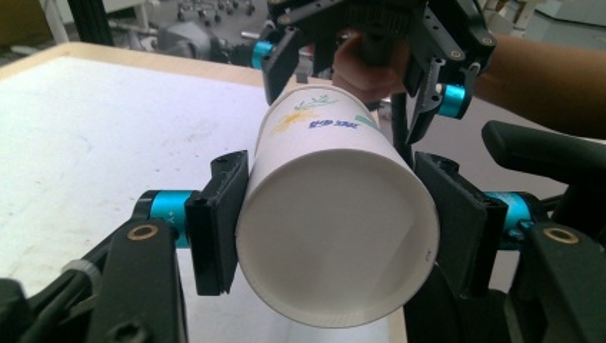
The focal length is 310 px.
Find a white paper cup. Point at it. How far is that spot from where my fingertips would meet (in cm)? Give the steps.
Where the fingertips would meet: pixel (329, 191), depth ≈ 11.4 cm
White paper cup: pixel (338, 232), depth ≈ 8.1 cm
Forward = object depth - fingertip depth = 8.1 - 11.4 = -3.3 cm
Right of the fingertips ≈ 0.0 cm
Down from the fingertips ≈ 0.8 cm
Total distance = √(forward² + right² + down²) = √((-3.3)² + 0.0² + 0.8²) = 3.4 cm
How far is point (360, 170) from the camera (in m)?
0.076
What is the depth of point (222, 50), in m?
1.886
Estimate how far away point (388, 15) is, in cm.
18.5
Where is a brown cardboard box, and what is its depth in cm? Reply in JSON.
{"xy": [23, 26], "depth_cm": 199.9}
